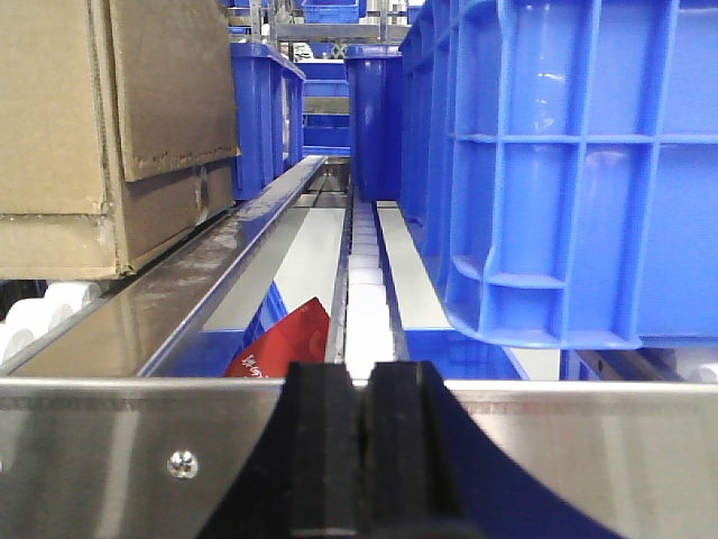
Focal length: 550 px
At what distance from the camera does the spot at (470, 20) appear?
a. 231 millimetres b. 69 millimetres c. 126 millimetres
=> a
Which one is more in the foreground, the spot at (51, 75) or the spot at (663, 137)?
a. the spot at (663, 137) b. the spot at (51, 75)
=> a
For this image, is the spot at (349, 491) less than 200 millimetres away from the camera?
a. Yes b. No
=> a
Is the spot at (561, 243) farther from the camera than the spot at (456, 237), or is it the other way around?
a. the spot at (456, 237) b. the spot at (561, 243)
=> a
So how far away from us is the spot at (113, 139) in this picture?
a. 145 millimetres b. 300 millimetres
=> b
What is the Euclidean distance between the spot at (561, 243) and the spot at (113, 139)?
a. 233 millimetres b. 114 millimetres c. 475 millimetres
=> a
